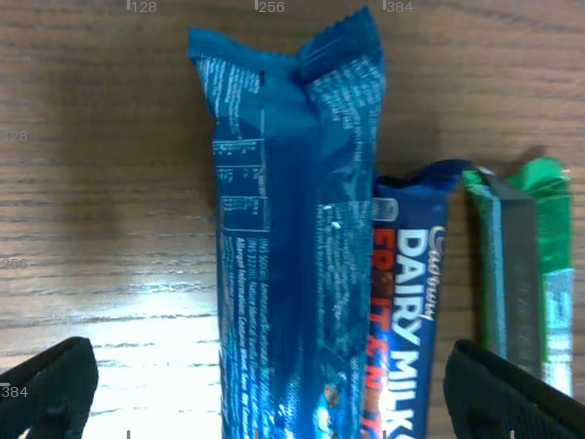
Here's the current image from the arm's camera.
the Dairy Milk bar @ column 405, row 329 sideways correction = 0.047 meters to the right
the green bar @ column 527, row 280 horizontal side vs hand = Right
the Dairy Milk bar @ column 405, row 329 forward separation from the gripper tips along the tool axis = 0.031 meters
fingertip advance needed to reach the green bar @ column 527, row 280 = 0.043 meters
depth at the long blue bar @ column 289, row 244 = 0.099 meters
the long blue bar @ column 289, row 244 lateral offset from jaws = 0.006 meters to the right
